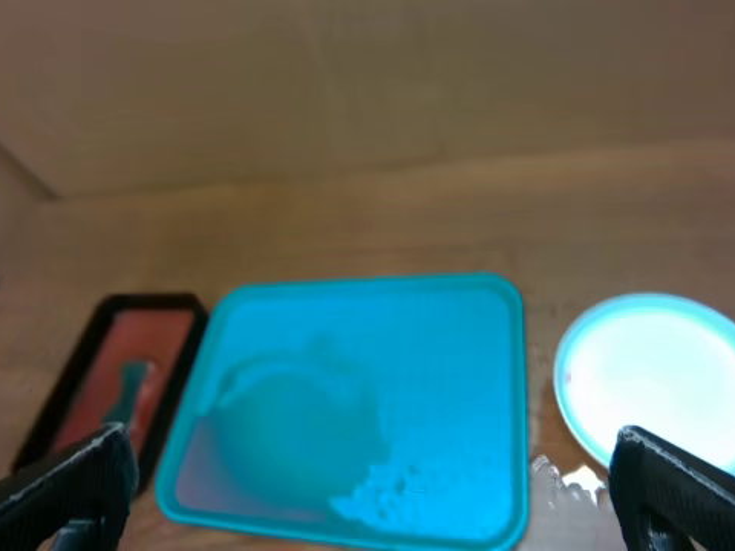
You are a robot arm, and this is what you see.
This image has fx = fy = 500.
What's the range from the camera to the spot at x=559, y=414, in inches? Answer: 19.4 in
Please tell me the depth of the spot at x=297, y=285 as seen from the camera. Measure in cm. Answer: 68.3 cm
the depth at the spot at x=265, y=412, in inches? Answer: 23.4 in
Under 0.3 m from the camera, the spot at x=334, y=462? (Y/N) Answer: N
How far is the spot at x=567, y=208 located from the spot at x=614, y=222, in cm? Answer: 6.0 cm
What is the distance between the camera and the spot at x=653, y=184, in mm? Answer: 616 mm
